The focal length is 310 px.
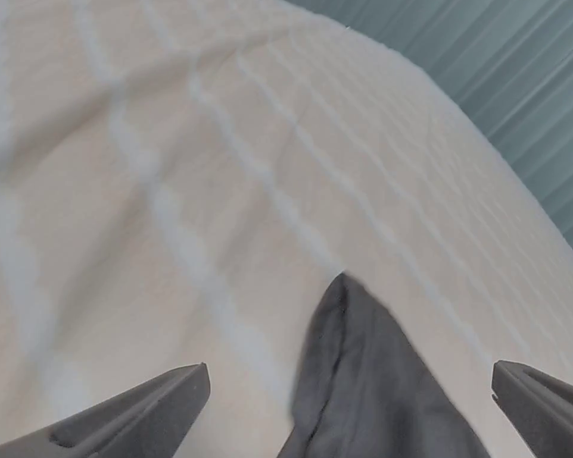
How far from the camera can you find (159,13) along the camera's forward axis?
0.263 metres

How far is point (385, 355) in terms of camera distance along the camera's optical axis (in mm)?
149

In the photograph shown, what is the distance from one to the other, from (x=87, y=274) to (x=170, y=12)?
29.0cm

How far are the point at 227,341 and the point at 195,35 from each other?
0.922 feet

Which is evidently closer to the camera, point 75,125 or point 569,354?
point 75,125

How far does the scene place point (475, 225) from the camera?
0.361m

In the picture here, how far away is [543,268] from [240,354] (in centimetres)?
56.6

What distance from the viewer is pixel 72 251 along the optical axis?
12.3cm

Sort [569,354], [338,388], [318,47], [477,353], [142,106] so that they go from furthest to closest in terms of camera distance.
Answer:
[318,47] → [569,354] → [477,353] → [142,106] → [338,388]

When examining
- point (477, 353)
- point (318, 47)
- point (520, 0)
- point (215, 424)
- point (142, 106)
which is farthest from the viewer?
point (520, 0)

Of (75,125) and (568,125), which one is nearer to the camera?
(75,125)

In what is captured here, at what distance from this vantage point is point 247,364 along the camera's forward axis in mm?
134

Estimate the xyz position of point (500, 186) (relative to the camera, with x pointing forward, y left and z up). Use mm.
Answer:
(585, -475, 95)

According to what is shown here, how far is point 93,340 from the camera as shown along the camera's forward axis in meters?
0.110

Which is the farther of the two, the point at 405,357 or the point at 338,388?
the point at 405,357

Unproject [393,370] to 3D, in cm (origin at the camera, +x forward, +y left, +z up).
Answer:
(14.5, -5.3, -7.4)

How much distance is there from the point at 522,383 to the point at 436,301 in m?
0.168

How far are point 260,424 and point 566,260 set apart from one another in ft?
2.907

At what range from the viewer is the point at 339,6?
4.926 ft

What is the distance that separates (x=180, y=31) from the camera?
0.863ft

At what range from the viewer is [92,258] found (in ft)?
0.415

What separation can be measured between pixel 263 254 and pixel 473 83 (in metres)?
1.447

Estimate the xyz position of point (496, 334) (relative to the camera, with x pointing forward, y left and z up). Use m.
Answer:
(0.239, -0.192, -0.103)
